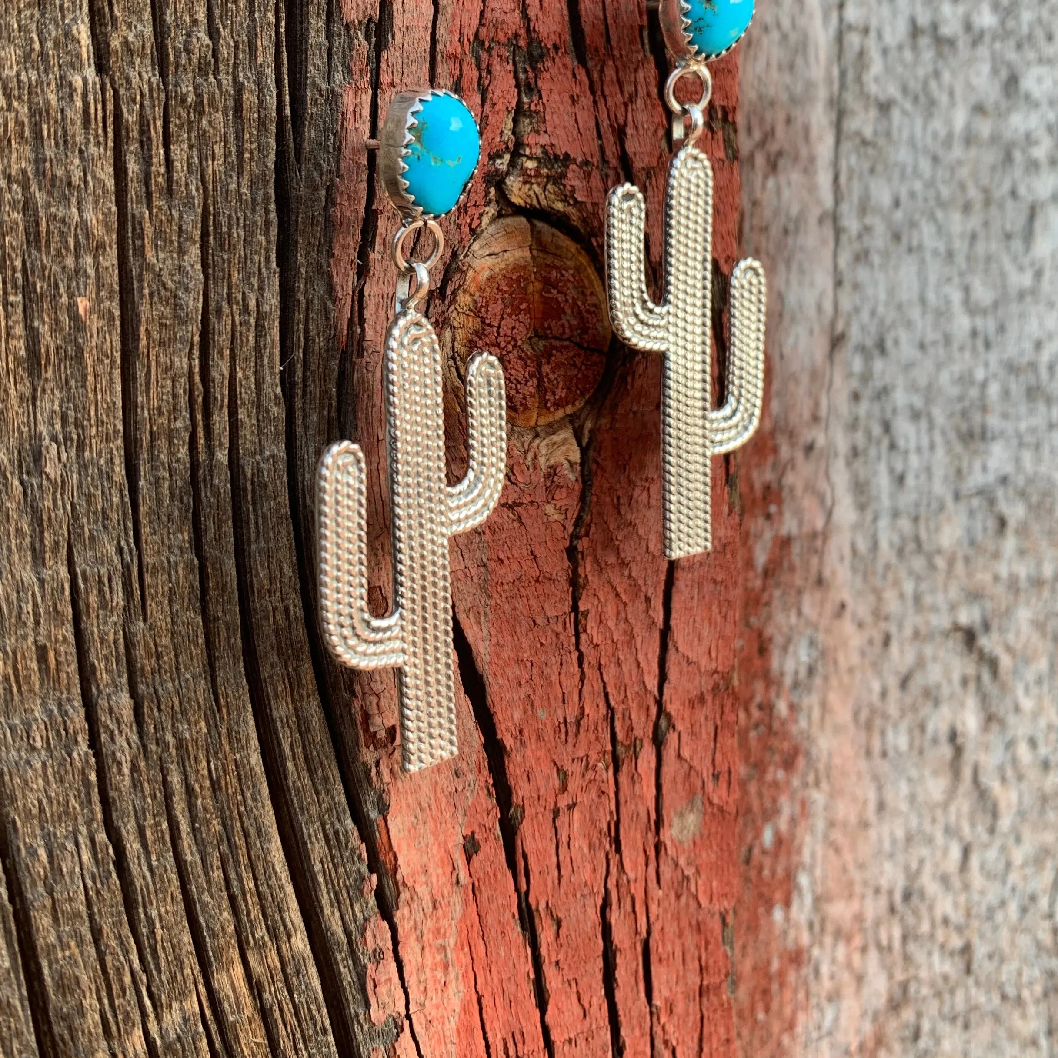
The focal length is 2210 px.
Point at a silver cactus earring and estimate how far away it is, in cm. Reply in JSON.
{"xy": [411, 448], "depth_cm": 16.2}
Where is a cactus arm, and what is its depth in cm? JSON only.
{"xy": [349, 565], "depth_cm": 15.9}
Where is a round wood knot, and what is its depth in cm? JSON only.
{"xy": [532, 317], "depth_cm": 17.7}
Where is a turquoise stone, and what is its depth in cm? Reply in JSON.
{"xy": [439, 152], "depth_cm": 16.1}
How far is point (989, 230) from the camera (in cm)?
20.6
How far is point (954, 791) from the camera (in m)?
0.208
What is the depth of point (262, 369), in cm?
16.3
